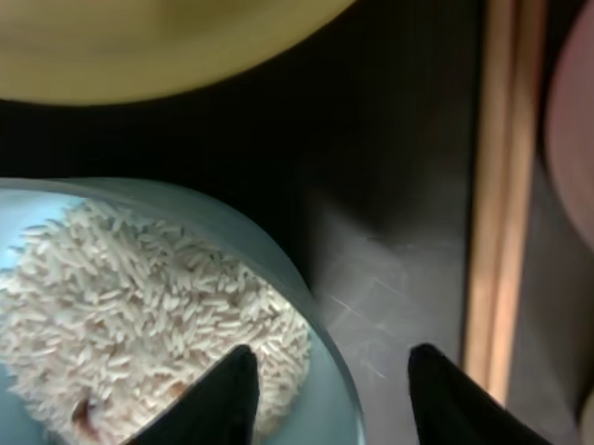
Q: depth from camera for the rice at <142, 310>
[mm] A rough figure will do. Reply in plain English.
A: Maybe 115 mm.
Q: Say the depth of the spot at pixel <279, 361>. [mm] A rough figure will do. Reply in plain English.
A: 125 mm.
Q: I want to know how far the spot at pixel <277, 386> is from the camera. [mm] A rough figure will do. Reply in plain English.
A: 128 mm from the camera.
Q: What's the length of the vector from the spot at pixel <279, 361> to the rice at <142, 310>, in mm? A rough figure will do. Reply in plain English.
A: That's roughly 43 mm.
